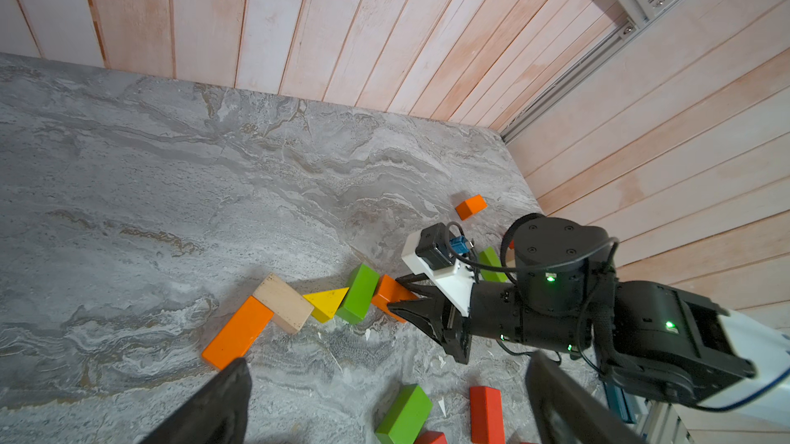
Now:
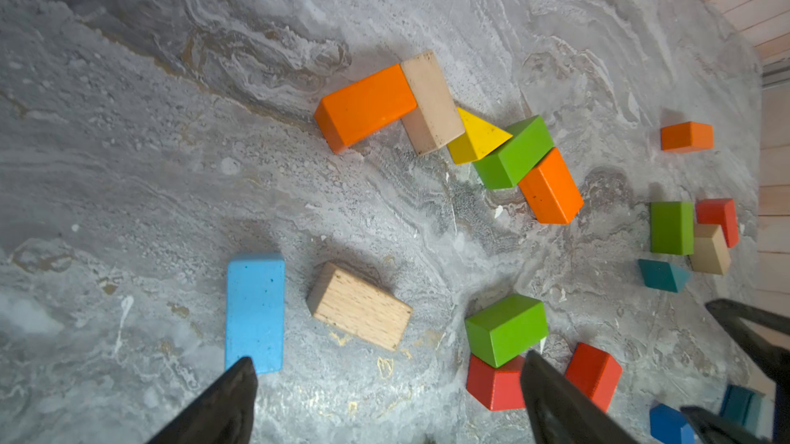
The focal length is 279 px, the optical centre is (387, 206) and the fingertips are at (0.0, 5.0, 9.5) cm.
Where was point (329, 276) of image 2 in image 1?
out of view
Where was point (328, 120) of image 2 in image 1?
[211, 362]
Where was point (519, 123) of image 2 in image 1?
[353, 272]
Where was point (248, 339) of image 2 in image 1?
out of view
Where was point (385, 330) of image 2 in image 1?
out of view
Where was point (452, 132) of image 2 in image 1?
[304, 314]
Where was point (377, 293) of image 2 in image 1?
out of view
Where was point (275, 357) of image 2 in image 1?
out of view
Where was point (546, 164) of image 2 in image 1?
[381, 288]
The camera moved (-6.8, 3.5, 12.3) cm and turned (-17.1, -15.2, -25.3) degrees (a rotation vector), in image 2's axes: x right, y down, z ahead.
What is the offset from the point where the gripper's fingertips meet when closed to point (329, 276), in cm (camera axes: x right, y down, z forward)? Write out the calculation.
In image 1: out of view, so can't triangulate
Depth by eye ≈ 16.6 cm
Right of the camera ≈ -3.5 cm
Down from the camera ≈ 3.9 cm
Offset = (right, down, depth) − fingertips = (-3.5, 3.9, 16.6) − (0.0, 5.0, 9.5) = (-3.5, -1.1, 7.1) cm
Would the fingertips close on that exact spot? no
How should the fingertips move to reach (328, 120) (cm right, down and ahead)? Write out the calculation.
In image 1: (211, 362)
Lens distortion: small, but non-square pixels can throw off triangulation
Depth by eye ≈ 16.6 cm
Right of the camera ≈ -3.5 cm
Down from the camera ≈ -4.8 cm
Offset = (right, down, depth) − fingertips = (-3.5, -4.8, 16.6) − (0.0, 5.0, 9.5) = (-3.5, -9.8, 7.1) cm
Would the fingertips close on that exact spot? no
